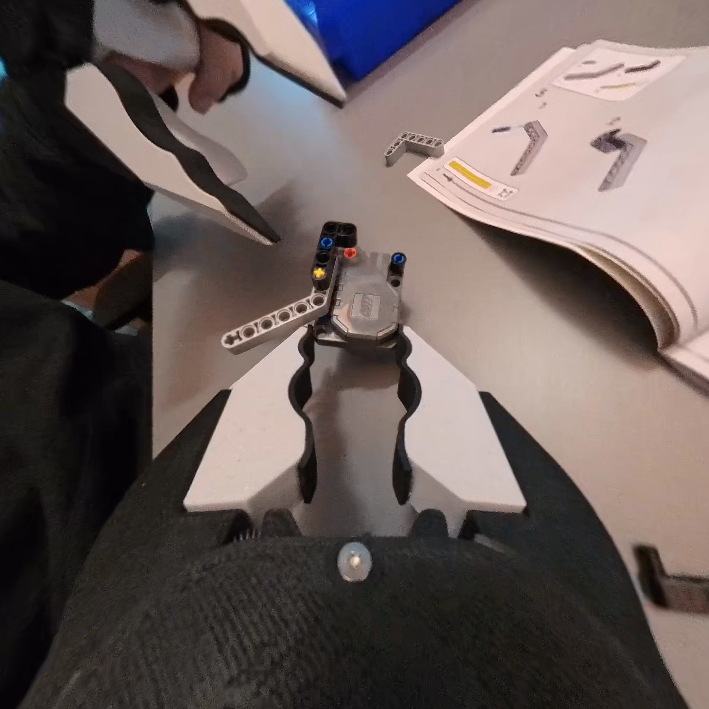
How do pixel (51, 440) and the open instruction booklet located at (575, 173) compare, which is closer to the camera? The open instruction booklet located at (575, 173).
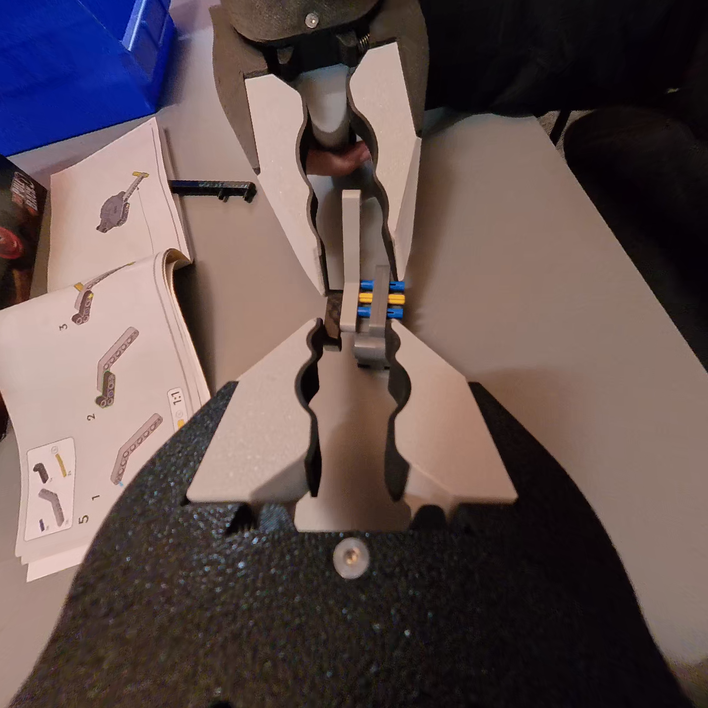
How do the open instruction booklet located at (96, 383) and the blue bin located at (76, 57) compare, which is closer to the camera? The open instruction booklet.
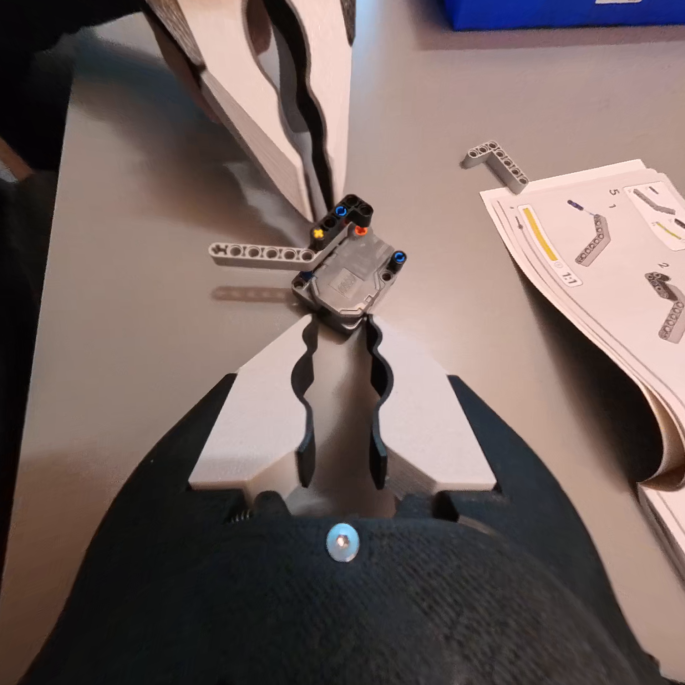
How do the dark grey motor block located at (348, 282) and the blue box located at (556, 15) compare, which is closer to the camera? The dark grey motor block.
